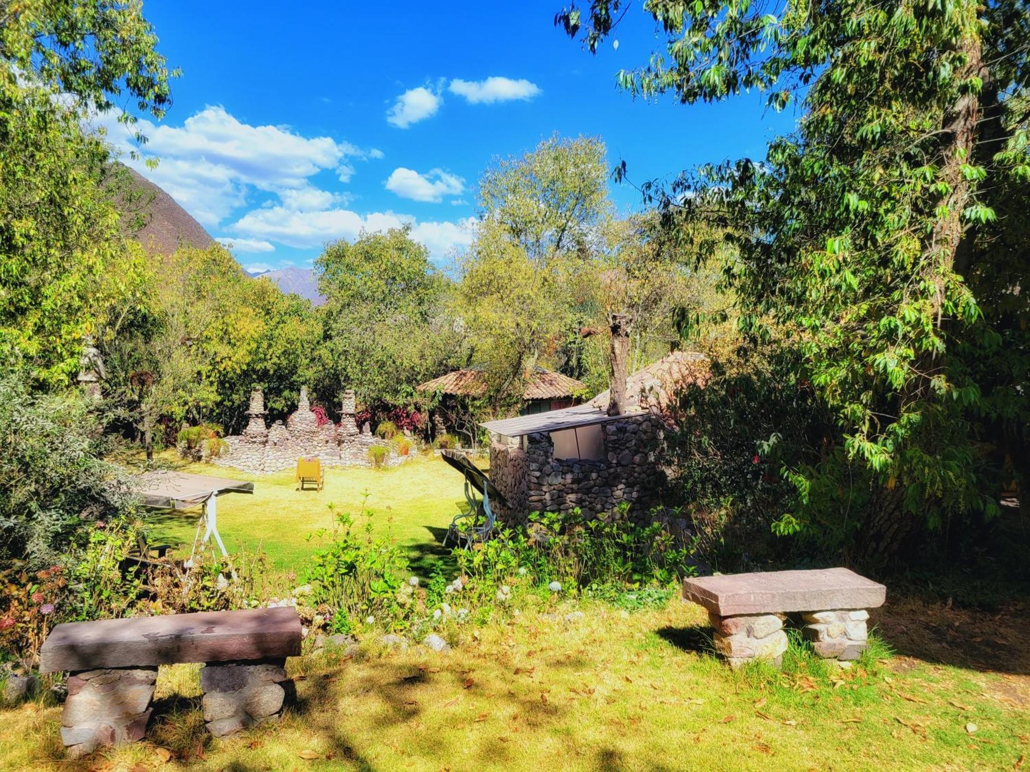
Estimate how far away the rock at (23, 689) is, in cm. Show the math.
Edges: (4, 689), (37, 689)
Real size ~ 22.4 cm
Size in pixels = 37 - 4 = 33 px
Focal length ~ 590 px
Depth = focal length * real size / size in pixels = 590 * 22.4 / 33 = 400.5 cm
